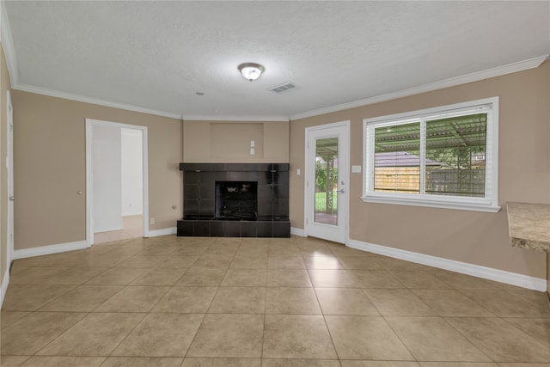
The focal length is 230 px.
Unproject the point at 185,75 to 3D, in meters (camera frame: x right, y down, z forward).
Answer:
(-1.14, -1.38, 2.98)

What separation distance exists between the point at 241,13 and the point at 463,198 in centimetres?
335

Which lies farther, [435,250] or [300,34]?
[435,250]

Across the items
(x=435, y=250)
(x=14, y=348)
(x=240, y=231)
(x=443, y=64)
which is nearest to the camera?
(x=14, y=348)

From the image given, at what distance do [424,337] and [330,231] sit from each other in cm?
263

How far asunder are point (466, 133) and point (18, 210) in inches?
248

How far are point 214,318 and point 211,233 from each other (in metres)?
2.84

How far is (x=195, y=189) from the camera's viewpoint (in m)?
4.97

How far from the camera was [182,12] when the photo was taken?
183 cm

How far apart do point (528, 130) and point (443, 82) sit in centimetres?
107

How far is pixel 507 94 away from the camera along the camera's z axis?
8.95ft

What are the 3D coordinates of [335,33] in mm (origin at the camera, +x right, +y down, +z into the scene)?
(540, -1333, 2084)

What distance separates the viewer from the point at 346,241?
4.16 metres

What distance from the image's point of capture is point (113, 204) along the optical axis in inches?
209

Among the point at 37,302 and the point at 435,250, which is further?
the point at 435,250

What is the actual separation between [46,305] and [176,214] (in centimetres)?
289

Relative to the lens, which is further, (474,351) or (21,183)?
(21,183)

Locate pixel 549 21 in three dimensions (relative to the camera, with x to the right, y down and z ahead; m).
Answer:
(2.25, -1.33, 1.92)

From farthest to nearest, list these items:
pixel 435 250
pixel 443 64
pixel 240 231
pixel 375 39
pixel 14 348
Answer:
pixel 240 231, pixel 435 250, pixel 443 64, pixel 375 39, pixel 14 348

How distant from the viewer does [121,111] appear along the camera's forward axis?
4312 mm

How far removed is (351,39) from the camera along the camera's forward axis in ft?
7.14

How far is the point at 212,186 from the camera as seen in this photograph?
4941 mm

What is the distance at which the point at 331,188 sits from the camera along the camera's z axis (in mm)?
4449
